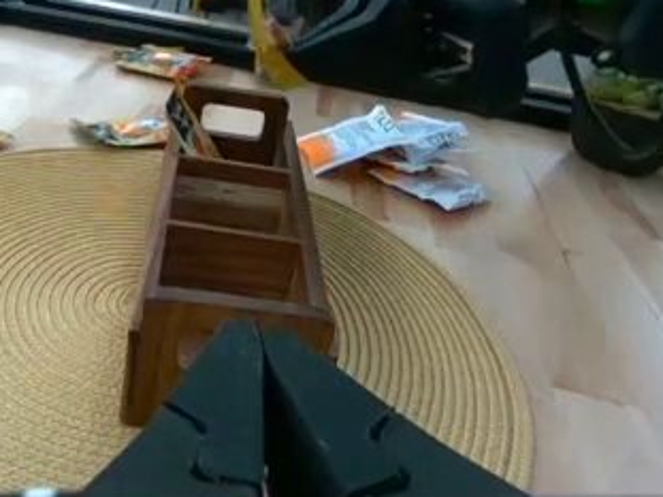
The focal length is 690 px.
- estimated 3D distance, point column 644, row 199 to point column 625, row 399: 0.298 m
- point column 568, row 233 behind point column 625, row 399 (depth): 0.160 m
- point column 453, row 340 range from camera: 0.381 m
